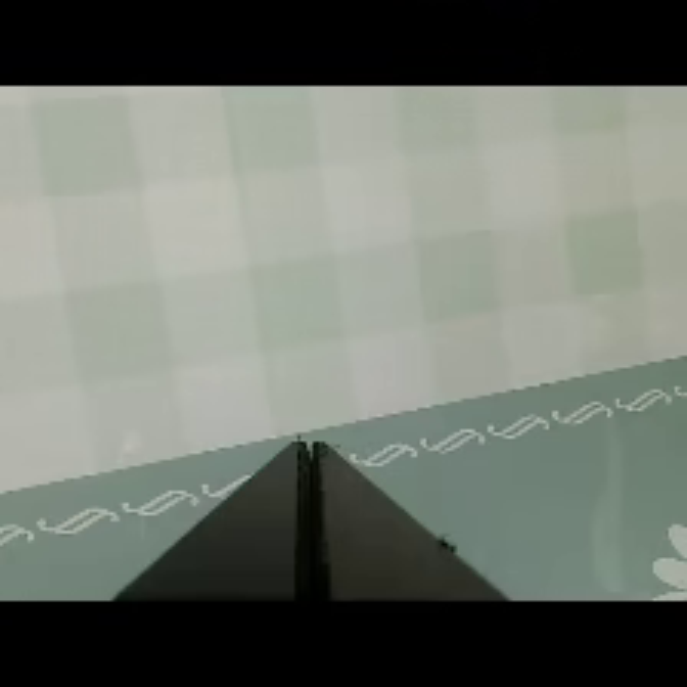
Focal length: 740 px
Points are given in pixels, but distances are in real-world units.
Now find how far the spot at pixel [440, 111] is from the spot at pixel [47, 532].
259 mm
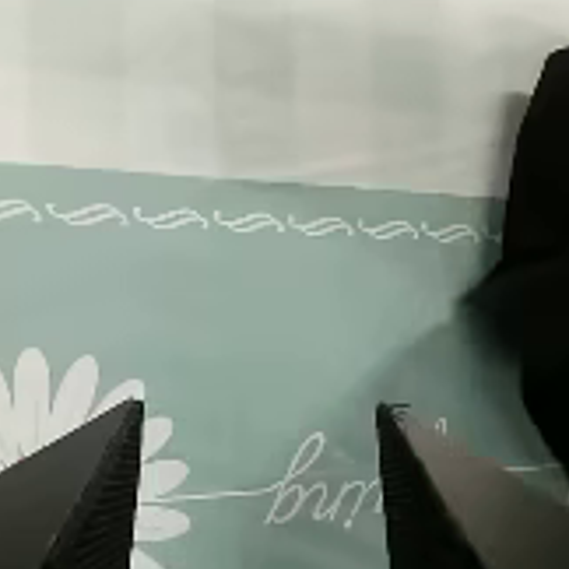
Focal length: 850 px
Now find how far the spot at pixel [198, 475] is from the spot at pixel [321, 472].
56 mm
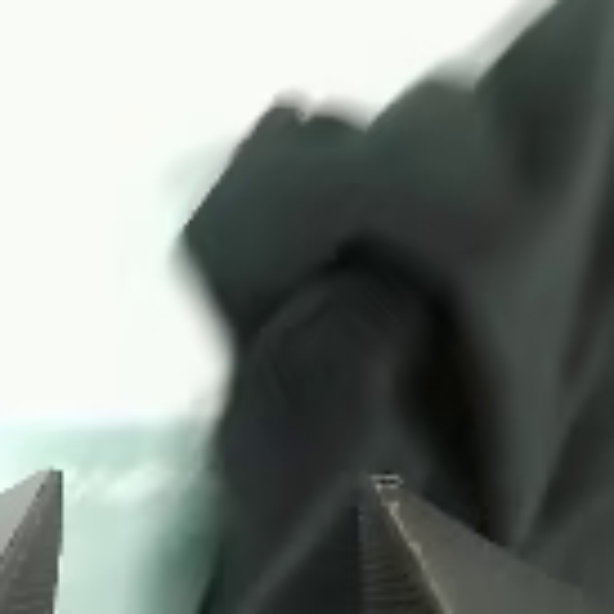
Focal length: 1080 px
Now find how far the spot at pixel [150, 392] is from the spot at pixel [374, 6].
144 mm
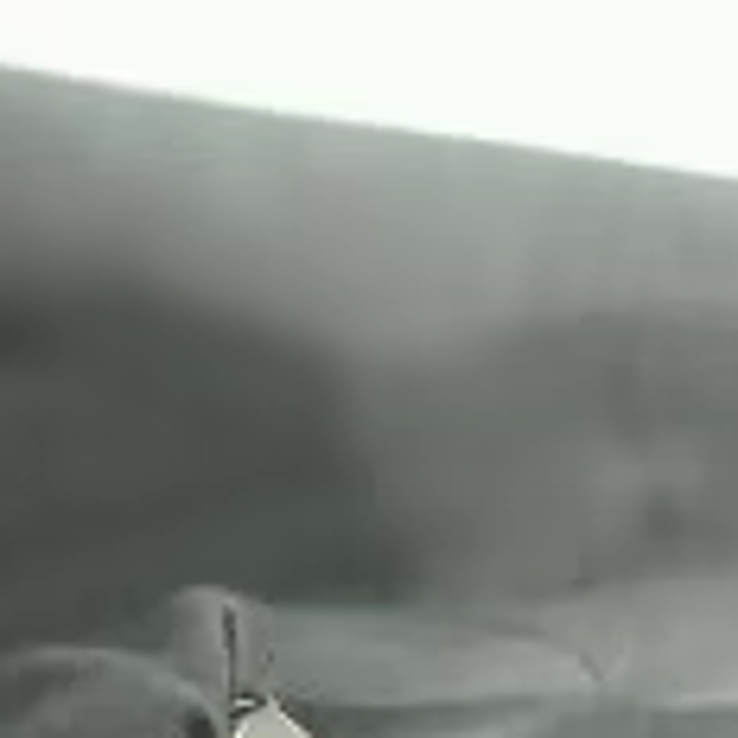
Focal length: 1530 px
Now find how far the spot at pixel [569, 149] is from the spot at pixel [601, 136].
13 mm
